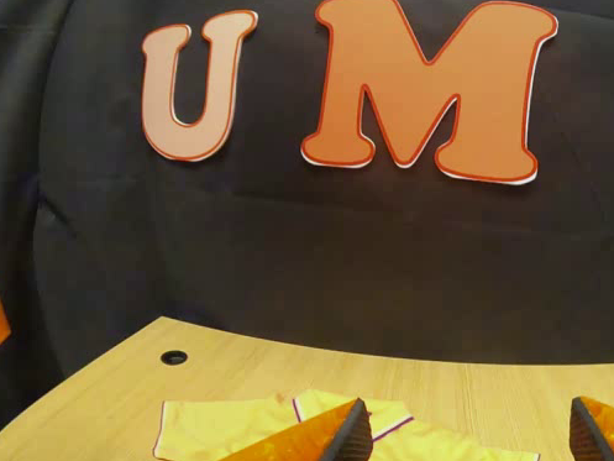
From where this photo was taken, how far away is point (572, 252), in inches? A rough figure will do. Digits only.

19

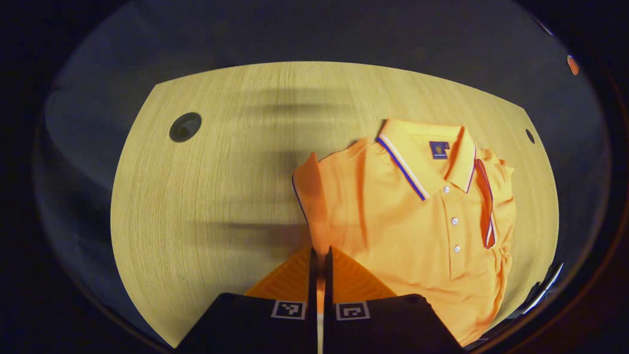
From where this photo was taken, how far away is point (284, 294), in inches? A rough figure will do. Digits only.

3

